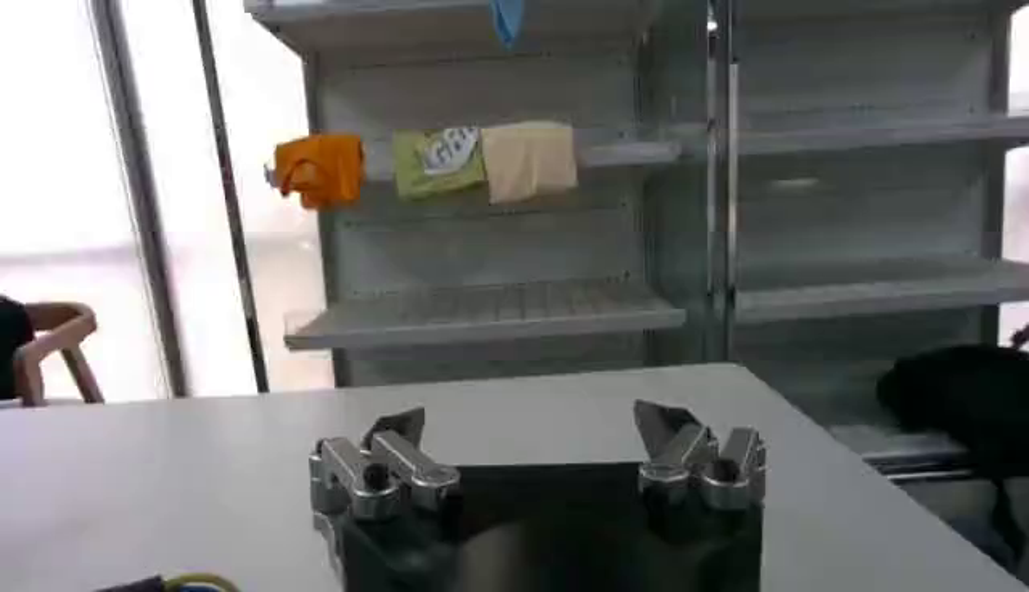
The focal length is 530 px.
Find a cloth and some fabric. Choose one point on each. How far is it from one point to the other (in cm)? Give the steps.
Cloth: pixel (526, 148), depth ≈ 109.9 cm
Fabric: pixel (438, 156), depth ≈ 109.7 cm
Gap in the image plane ≈ 18.6 cm
Depth gap = 109.9 - 109.7 = 0.2 cm
Distance = sqrt(gap in the image plane^2 + depth gap^2) = sqrt(18.6^2 + 0.2^2) = 18.6 cm
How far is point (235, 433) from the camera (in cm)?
52.3
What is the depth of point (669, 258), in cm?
130.0
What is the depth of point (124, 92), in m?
1.661
